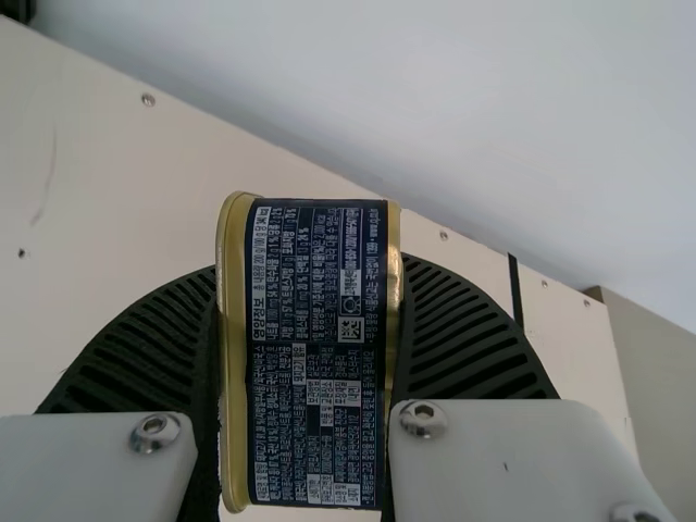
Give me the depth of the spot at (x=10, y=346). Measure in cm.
The camera is 31.9 centimetres from the spot at (x=10, y=346).
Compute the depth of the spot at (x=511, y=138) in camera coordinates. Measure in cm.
Its depth is about 55.4 centimetres.
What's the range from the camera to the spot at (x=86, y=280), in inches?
The camera is 14.3 inches from the spot at (x=86, y=280).
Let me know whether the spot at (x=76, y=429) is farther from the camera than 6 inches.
no
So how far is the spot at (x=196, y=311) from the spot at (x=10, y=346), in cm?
I get 31.3 centimetres.
